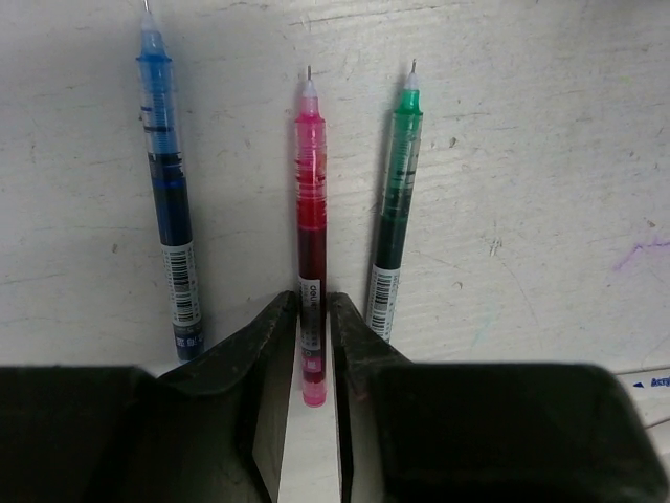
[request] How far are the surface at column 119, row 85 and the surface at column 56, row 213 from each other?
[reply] 4.4 cm
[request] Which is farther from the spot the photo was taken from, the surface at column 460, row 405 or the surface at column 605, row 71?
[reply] the surface at column 605, row 71
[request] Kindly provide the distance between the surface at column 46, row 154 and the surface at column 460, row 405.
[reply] 13.1 cm
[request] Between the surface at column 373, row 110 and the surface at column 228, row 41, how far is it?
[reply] 4.6 cm
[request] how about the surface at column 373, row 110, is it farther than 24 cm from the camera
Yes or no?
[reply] no
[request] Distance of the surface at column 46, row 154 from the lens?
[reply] 11.7 cm
